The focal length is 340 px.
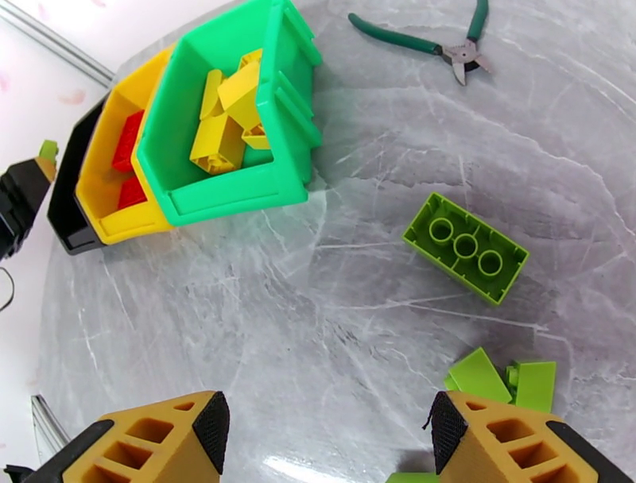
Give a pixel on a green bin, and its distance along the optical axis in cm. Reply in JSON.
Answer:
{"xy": [230, 198], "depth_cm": 21.5}

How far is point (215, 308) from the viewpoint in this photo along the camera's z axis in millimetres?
244

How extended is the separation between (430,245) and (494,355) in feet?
0.24

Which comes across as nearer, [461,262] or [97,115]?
[461,262]

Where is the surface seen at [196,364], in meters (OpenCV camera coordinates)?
(-0.103, 0.095, 0.239)

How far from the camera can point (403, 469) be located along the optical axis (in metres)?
0.16

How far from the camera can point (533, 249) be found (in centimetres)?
16.3

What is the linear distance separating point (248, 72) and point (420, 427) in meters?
0.26

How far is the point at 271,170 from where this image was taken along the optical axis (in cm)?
19.7

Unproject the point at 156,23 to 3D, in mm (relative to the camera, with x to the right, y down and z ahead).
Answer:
(-303, -392, 431)

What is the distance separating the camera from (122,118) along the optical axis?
1.005ft

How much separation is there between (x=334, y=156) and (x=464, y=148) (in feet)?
0.30

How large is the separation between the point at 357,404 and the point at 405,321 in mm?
58

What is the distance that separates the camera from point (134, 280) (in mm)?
299

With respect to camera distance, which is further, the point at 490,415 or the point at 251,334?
the point at 251,334

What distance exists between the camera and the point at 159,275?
0.28m

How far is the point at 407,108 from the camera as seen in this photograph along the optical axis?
219 millimetres

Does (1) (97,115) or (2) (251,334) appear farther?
(1) (97,115)

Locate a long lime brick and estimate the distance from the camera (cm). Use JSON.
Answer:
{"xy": [466, 246], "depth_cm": 16.3}
